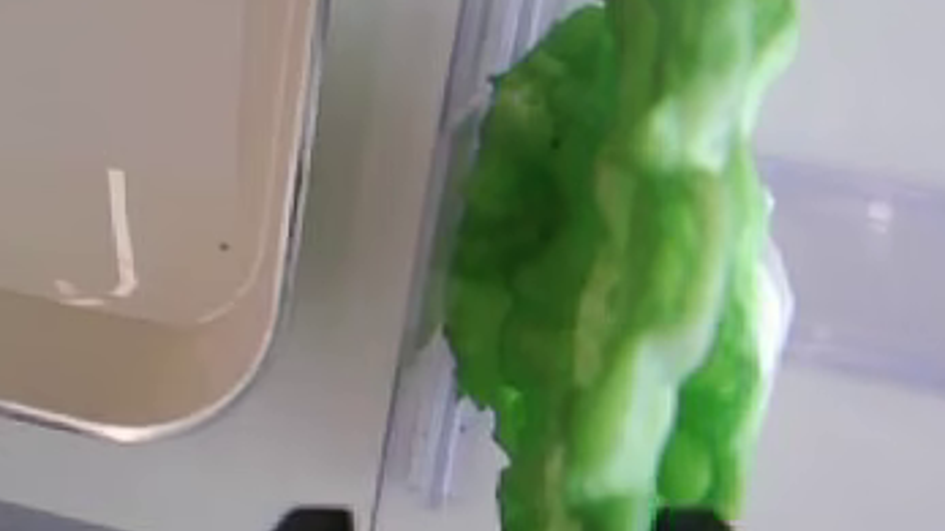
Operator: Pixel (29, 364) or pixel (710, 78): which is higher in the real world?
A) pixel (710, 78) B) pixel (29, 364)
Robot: A
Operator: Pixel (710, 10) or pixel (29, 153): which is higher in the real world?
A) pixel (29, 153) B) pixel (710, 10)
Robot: B
